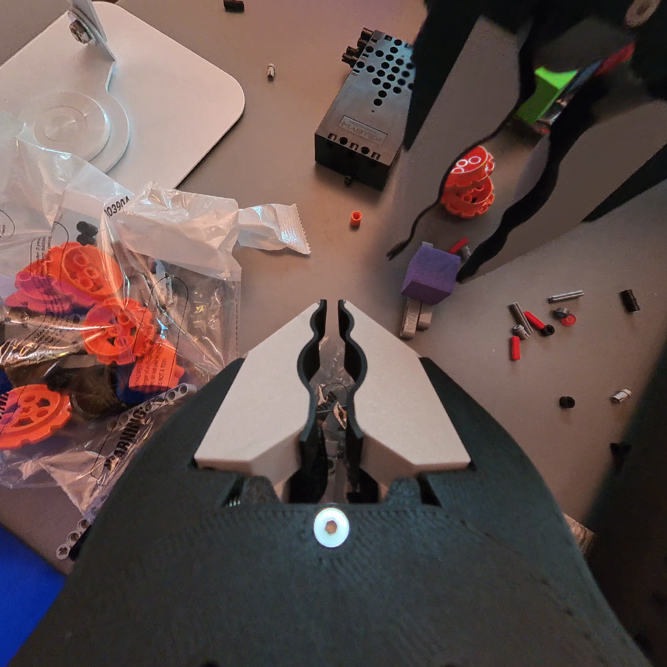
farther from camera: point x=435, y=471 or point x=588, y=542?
point x=588, y=542
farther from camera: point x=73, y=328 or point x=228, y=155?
point x=228, y=155
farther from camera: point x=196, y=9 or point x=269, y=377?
point x=196, y=9
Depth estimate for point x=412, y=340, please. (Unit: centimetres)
19.2 centimeters
